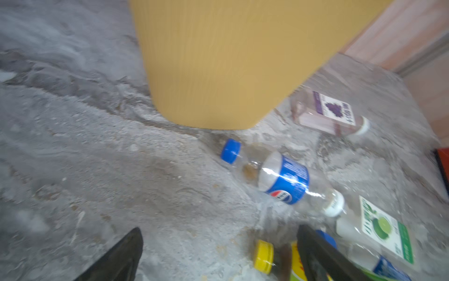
* **claw alignment to the yellow cap @ [263, 254] (centimeters; use signs: + is right and up):** (+5.2, -10.0)
* **fingertip-to-blue-label bottle @ [283, 179] lateral offset (centimeters; count right as positive):** +8.1
